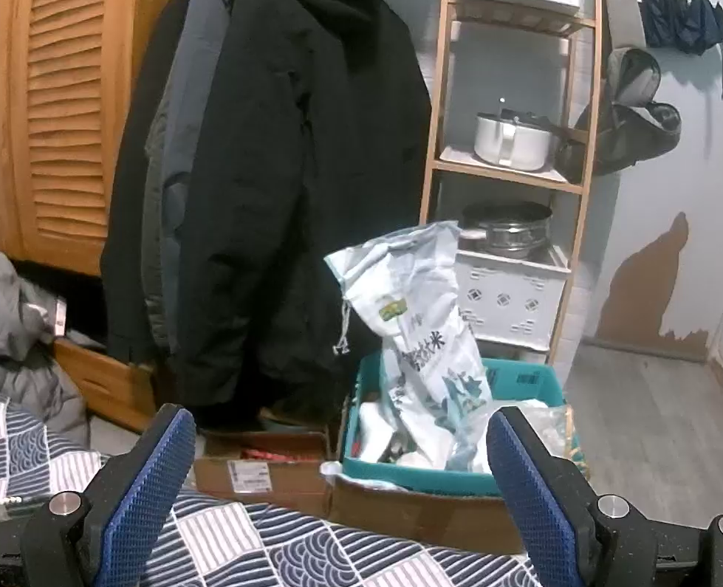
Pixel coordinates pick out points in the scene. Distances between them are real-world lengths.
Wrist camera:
Straight-line distance, the spot at pixel column 255, row 539 to the spot at pixel column 594, row 319? Answer in a sentence. Answer: The Euclidean distance from the spot at pixel column 255, row 539 to the spot at pixel column 594, row 319 measures 156.5 centimeters.
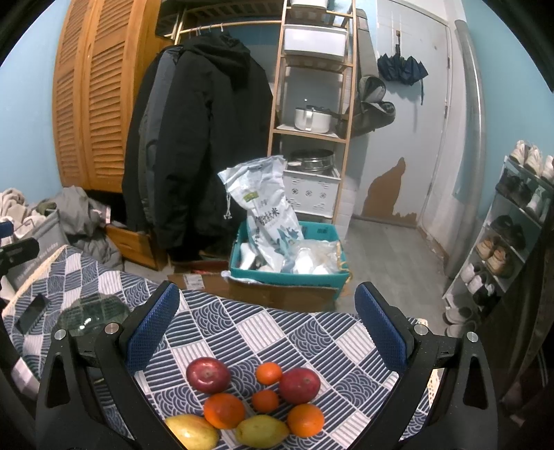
Straight-line distance, the spot at pixel column 163, row 173 to the spot at pixel column 442, row 197? Answer in a sentence. Answer: The Euclidean distance from the spot at pixel column 163, row 173 to the spot at pixel column 442, row 197 measures 186.0 centimeters.
